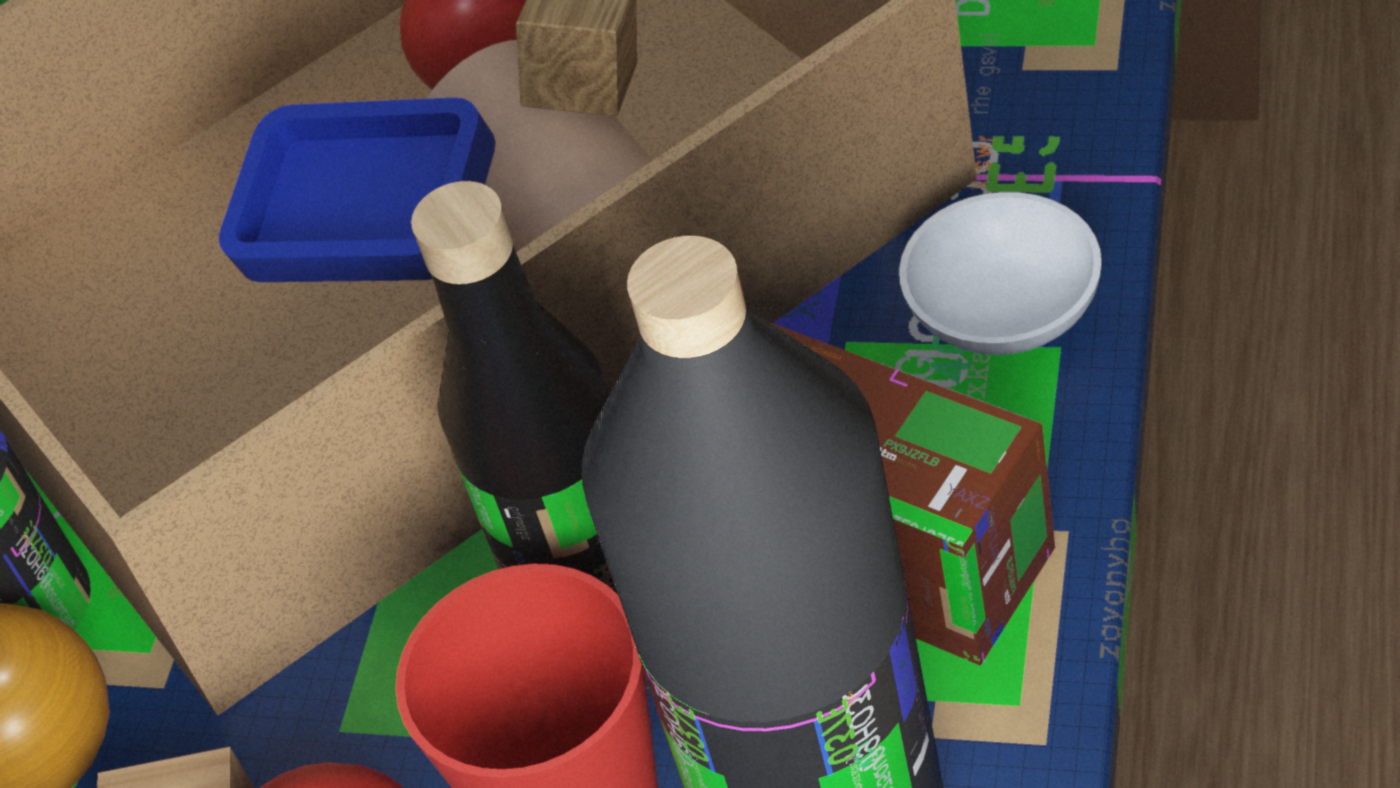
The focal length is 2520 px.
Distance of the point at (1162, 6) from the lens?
1.159 m.
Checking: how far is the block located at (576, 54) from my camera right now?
1.034 m.
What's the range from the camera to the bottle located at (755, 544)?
0.708 m.
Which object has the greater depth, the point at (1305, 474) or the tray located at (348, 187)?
The point at (1305, 474).
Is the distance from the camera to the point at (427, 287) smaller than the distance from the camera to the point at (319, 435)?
Nope.
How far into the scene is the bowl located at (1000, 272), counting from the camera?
1.069 m.
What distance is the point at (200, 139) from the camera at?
1.209 m.
